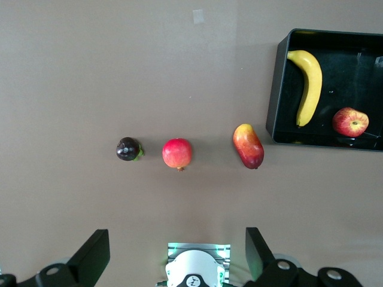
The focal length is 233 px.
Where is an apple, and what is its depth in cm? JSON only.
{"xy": [350, 121], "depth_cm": 53.8}
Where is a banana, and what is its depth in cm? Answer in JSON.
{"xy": [306, 83], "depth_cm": 55.2}
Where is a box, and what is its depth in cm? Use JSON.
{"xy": [276, 95], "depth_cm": 53.8}
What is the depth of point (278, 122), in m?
0.610
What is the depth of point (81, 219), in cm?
71.8
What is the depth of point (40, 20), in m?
0.566
